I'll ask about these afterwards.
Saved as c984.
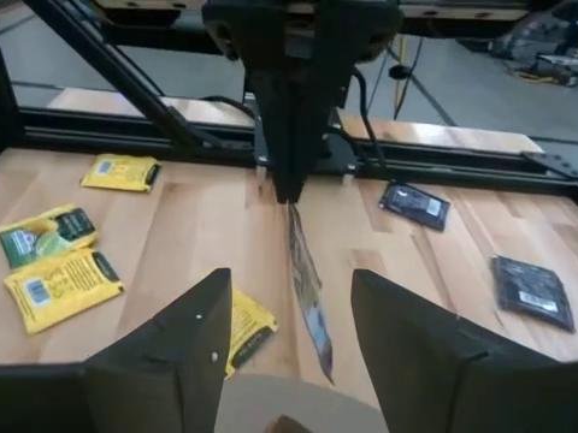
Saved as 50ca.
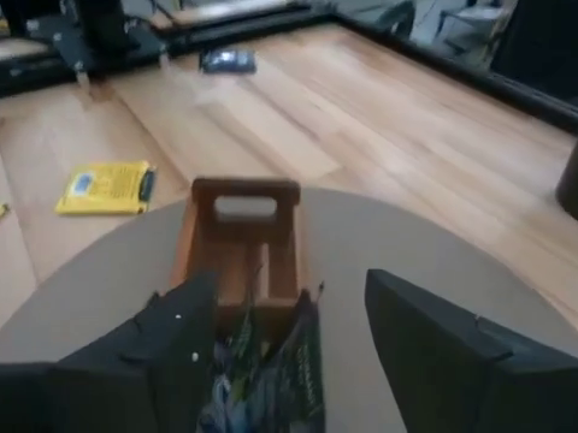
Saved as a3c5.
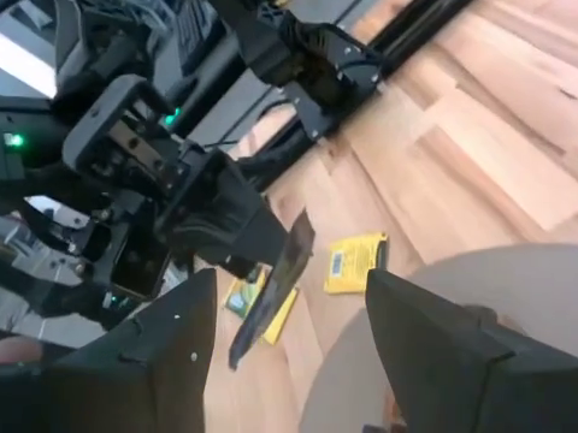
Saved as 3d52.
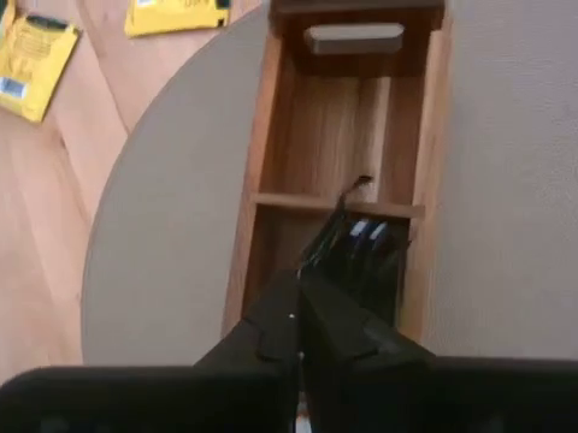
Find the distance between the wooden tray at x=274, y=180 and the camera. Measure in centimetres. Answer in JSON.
{"estimate_cm": 18.6}
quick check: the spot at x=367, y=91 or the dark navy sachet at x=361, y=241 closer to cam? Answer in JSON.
{"estimate": "dark navy sachet at x=361, y=241"}
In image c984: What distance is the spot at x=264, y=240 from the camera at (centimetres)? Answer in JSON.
{"estimate_cm": 38.8}
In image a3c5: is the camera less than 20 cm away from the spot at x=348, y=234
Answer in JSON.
{"estimate": false}
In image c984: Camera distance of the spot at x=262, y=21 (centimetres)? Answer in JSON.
{"estimate_cm": 13.7}
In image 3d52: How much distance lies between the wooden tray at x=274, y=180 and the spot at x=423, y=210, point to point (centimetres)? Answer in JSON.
{"estimate_cm": 6.8}
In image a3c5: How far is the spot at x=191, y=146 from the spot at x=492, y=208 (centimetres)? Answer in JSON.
{"estimate_cm": 27.6}
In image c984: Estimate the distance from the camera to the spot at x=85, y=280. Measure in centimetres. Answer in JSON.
{"estimate_cm": 30.8}
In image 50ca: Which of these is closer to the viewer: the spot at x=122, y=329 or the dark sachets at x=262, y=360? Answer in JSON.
{"estimate": "spot at x=122, y=329"}
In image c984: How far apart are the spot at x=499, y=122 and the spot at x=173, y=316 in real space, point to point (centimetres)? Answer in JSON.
{"estimate_cm": 341.7}
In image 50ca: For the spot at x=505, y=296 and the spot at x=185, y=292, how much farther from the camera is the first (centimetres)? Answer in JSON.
{"estimate_cm": 19.6}
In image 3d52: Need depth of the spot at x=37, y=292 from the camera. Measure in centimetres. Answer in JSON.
{"estimate_cm": 24.5}
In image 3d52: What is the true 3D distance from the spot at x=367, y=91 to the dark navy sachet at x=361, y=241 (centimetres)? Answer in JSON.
{"estimate_cm": 8.8}
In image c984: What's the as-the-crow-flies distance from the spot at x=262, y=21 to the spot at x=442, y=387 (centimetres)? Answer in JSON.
{"estimate_cm": 12.6}
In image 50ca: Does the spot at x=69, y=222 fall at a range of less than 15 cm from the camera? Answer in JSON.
{"estimate": false}
